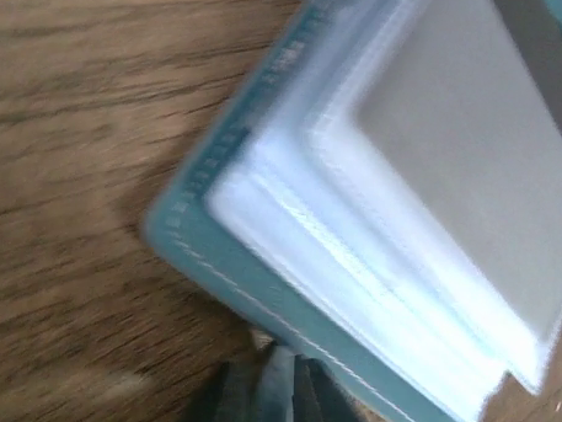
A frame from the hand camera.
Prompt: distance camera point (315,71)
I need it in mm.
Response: 80

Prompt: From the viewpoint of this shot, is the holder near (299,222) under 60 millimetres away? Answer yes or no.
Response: no

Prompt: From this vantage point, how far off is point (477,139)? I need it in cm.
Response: 9.6

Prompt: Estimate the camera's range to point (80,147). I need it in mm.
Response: 79

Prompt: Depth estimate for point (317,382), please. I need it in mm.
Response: 79

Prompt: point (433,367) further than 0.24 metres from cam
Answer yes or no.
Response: no

